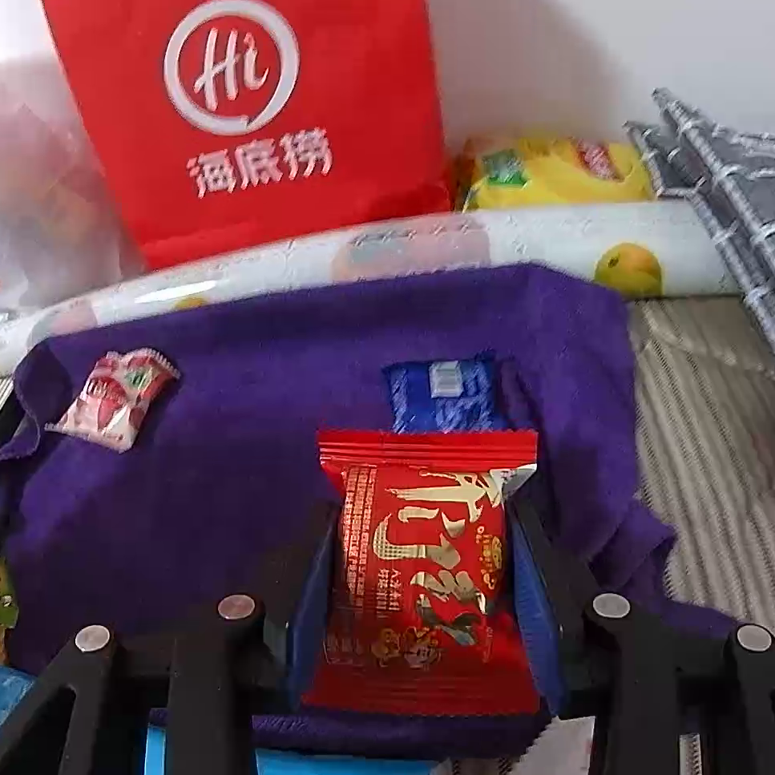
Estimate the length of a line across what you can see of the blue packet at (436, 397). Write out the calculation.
Actual span ≈ 4.5 cm
Edge pixels: (391, 403), (495, 390)
Apparent span = √((495 − 391)² + (403 − 390)²) = 105 px
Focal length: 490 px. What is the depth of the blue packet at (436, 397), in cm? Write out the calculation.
Depth = focal length × actual span / apparent span = 490 × 4.5 / 105 = 21.0 cm
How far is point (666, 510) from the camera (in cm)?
17.8
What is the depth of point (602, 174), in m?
0.300
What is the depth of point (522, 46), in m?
0.296
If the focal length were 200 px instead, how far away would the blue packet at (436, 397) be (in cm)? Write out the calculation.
Depth = focal length × actual span / apparent span = 200 × 4.5 / 105 = 8.6 cm
